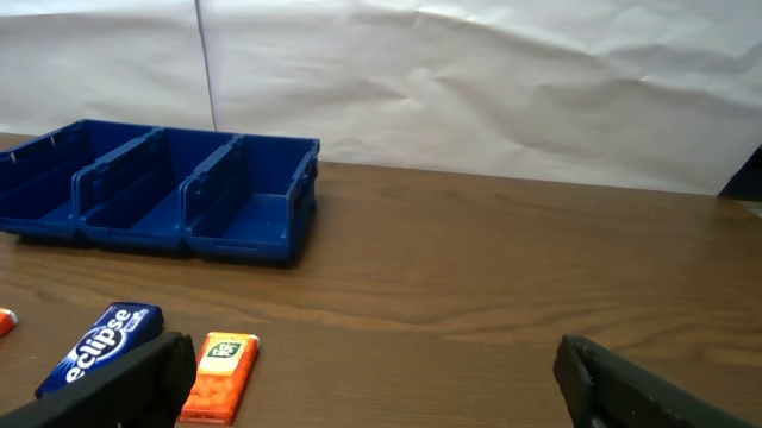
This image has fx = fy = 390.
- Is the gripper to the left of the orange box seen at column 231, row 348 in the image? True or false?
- false
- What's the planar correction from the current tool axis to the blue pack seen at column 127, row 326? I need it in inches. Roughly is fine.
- 7 in to the left / 5 in down
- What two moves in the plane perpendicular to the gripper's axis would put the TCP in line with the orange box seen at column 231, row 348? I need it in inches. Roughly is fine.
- 4 in to the left / 5 in down
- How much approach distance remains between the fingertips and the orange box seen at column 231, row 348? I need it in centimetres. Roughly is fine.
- 12 cm
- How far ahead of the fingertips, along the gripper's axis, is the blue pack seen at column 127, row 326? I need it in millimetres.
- 128 mm
